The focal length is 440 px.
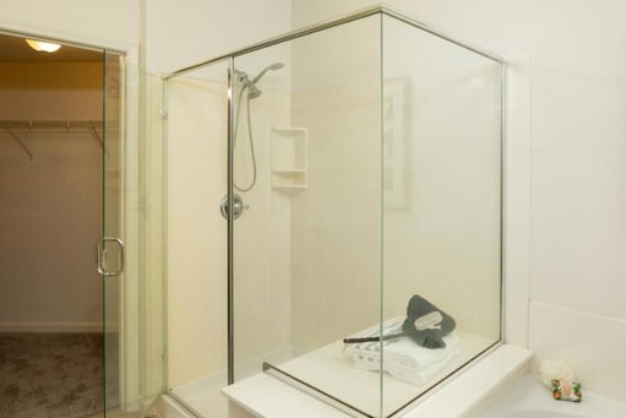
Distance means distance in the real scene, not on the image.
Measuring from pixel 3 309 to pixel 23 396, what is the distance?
1616 mm

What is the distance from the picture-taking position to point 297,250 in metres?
2.23

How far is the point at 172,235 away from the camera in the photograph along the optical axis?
2.51 m

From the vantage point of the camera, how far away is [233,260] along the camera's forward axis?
2215 millimetres

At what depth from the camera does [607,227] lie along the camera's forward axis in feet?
5.87

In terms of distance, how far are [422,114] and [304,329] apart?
1.11 meters

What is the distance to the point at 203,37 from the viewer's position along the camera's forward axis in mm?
2630

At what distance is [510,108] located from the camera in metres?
2.04

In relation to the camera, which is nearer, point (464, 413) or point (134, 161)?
point (464, 413)

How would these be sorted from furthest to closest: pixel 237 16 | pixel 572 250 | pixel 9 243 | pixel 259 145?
pixel 9 243, pixel 237 16, pixel 259 145, pixel 572 250

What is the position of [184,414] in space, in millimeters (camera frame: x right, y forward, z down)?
(-677, 2287, 1083)

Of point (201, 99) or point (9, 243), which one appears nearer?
point (201, 99)

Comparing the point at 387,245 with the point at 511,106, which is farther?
the point at 511,106

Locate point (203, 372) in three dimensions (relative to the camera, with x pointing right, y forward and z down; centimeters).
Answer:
(-64, 255, 95)

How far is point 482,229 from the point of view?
204 cm

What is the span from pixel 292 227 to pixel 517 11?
4.66 feet

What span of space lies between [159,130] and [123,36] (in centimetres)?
53

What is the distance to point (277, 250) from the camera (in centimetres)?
228

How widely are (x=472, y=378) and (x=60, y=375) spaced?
271 cm

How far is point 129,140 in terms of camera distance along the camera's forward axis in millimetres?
2220

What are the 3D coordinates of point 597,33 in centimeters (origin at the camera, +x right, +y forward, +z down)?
(113, 179, -70)

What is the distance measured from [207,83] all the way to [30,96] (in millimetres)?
2435

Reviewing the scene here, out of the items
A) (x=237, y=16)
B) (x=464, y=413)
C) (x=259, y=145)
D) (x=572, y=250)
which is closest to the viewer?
(x=464, y=413)
